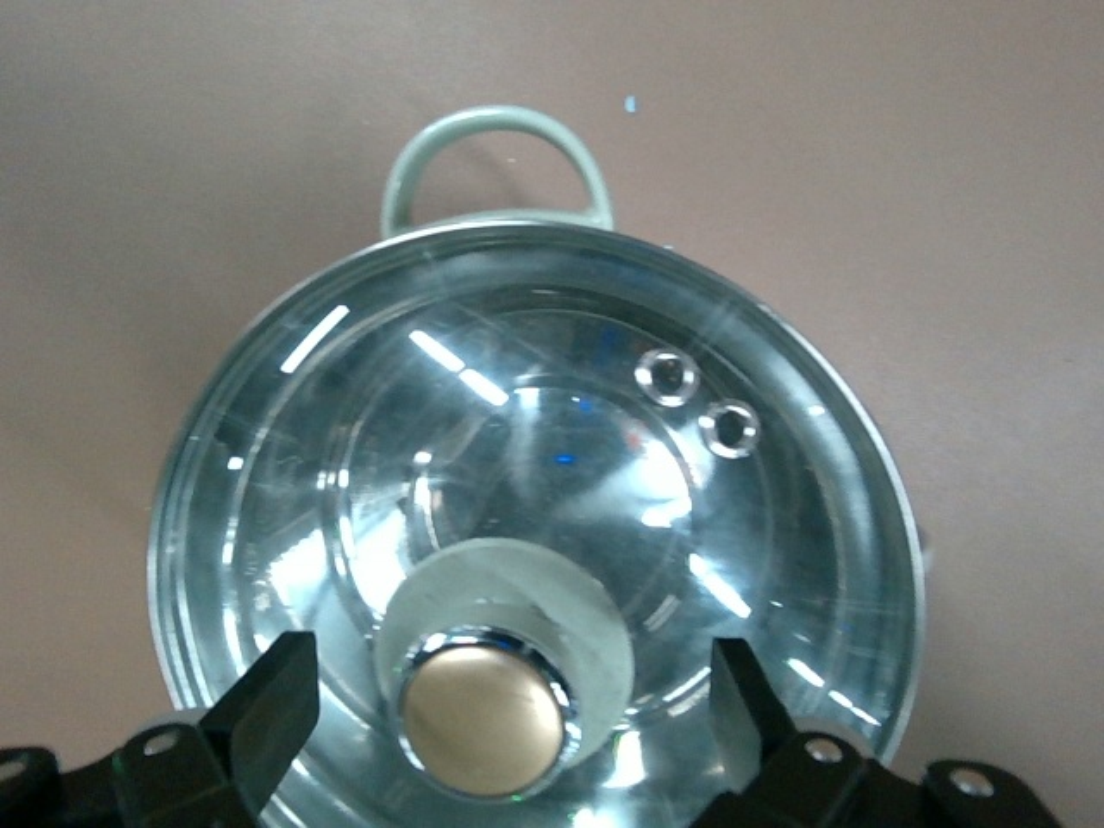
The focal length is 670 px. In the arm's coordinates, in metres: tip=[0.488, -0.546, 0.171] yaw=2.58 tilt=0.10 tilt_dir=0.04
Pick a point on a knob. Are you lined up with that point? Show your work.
Knob: at (487, 721)
Where the gripper would land: (515, 674)
Offset right in the picture ≈ -0.004 m
Offset up in the picture ≈ 0.000 m
Picture right, in the arm's axes = (cos(yaw), sin(yaw)) = (cos(2.58), sin(2.58)) = (-0.846, 0.533)
Picture up, in the arm's axes = (-sin(yaw), cos(yaw)) = (-0.533, -0.846)
Move = offset right · picture right + offset up · picture up = -0.004 · (-0.846, 0.533) + 0.000 · (-0.533, -0.846) = (0.003, -0.002) m
Goal = tip + move = (0.488, -0.546) + (0.003, -0.002) = (0.491, -0.548) m
Distance to move = √(0.003² + (-0.002)²) = 0.004 m
Lined up (within 0.02 m)? 0.004 < 0.02, so yes
